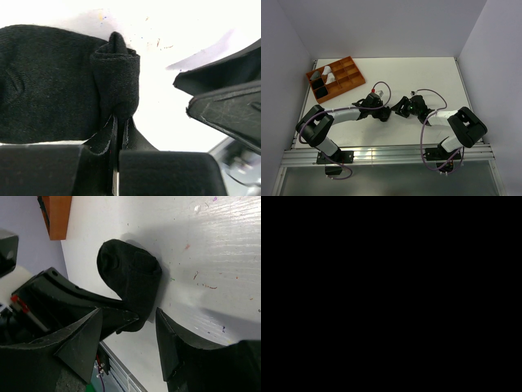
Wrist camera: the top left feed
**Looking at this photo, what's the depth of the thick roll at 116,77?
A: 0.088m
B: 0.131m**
B

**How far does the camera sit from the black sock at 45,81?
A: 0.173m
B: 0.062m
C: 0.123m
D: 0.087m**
C

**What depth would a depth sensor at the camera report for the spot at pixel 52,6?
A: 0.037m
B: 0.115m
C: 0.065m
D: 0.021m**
B

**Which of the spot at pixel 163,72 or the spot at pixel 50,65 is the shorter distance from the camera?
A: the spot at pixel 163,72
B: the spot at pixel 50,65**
B

